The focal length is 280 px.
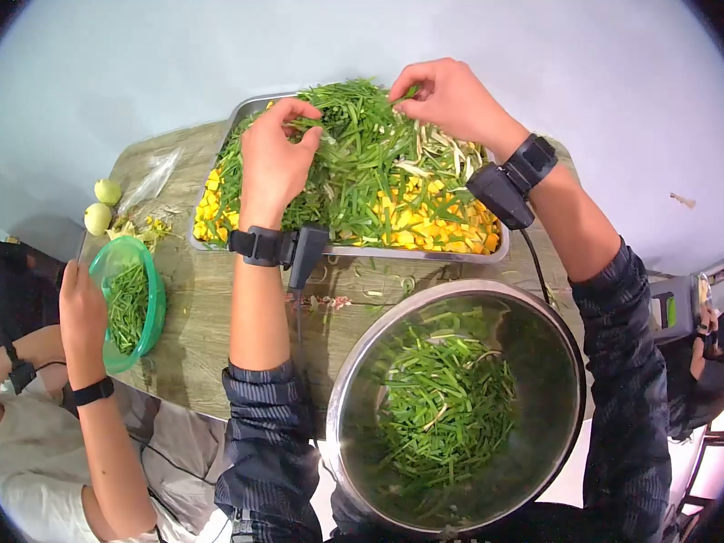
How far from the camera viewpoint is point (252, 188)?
237mm

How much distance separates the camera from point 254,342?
0.264 m

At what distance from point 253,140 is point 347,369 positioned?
238 mm

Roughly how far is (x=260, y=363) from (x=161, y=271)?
31.5cm

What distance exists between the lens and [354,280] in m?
0.398

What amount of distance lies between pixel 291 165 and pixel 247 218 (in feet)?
0.217

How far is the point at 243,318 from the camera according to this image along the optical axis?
0.260 meters

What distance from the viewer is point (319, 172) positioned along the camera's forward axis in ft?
1.162

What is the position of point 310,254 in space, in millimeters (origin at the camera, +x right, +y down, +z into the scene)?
(-53, -18, 284)

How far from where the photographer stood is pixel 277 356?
0.919 ft

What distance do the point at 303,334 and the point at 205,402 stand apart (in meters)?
0.206

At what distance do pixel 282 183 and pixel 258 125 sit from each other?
68mm

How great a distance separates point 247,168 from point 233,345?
18.5 cm

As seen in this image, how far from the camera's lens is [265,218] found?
24.2 centimetres

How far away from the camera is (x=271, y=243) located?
253mm

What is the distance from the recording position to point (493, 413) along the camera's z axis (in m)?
0.314

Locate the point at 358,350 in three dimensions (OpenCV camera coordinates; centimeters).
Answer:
(-0.3, 7.6, 25.9)

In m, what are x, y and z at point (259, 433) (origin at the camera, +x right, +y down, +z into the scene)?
(-0.107, 0.171, 0.244)
